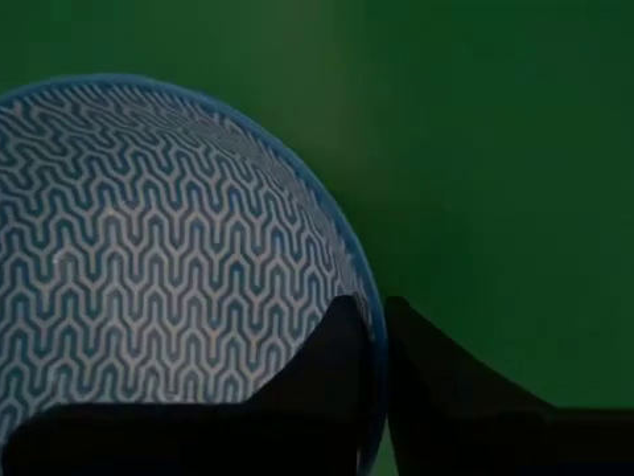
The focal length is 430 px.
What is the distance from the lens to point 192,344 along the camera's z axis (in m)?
0.127

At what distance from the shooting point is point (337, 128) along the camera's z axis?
145mm

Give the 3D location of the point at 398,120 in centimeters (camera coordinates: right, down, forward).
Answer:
(2.7, -3.8, 14.1)

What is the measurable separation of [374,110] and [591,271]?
0.085m

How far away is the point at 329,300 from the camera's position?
4.59 inches

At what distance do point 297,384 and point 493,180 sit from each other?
4.02 inches

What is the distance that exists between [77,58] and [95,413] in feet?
0.560

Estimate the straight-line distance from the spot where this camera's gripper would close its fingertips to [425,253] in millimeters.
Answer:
41

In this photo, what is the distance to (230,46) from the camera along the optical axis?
0.499 feet

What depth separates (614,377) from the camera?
0.418ft

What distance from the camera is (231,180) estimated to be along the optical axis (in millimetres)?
119

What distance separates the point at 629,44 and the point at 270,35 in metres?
0.114

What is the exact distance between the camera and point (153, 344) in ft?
0.419

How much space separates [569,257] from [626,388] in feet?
0.141

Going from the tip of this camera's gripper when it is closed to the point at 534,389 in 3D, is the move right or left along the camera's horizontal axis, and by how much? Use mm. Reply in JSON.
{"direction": "right", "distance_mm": 56}

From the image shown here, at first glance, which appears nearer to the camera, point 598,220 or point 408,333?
point 408,333

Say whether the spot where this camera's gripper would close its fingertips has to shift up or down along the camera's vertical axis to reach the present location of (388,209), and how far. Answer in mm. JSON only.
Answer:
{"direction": "up", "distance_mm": 28}

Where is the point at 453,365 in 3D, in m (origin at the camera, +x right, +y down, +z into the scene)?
(0.022, 0.020, 0.068)

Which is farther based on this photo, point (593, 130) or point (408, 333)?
point (593, 130)

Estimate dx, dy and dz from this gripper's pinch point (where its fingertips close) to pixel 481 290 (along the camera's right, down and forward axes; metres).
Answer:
(0.040, -0.002, 0.027)

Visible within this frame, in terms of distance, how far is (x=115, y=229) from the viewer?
0.409 feet

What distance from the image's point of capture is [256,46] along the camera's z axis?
0.493 ft

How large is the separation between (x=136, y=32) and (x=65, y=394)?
0.126m

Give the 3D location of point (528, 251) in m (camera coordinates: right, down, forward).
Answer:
(0.067, 0.004, 0.133)

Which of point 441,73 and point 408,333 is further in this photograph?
point 441,73
